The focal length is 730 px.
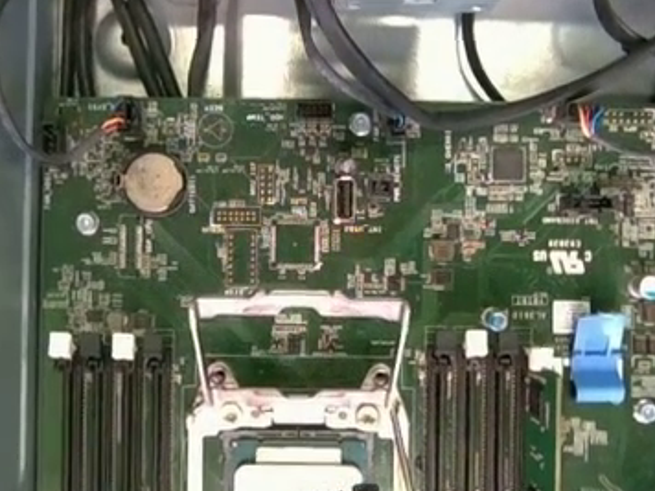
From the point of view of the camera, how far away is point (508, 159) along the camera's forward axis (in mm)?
256

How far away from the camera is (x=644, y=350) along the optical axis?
257 millimetres

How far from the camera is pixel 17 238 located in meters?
0.237

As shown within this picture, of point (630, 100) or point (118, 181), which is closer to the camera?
point (118, 181)

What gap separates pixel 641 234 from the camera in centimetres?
25.8

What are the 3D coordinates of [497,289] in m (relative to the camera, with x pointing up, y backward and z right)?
(-0.015, -0.256, 0.059)

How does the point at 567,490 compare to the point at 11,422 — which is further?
the point at 567,490

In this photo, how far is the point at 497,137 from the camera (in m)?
0.256

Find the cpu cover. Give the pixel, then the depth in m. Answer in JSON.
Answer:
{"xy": [291, 304], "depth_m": 0.252}

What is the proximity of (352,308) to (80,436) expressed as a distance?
0.337 ft

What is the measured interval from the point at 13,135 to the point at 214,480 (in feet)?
0.431

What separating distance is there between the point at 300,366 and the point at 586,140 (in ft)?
0.416

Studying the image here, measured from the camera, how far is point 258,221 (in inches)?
9.94

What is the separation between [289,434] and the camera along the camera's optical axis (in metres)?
0.249

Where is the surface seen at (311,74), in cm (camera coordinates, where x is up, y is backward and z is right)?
(6.3, -26.7, -0.6)

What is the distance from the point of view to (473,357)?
0.799 ft

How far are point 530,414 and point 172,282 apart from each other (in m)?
0.128
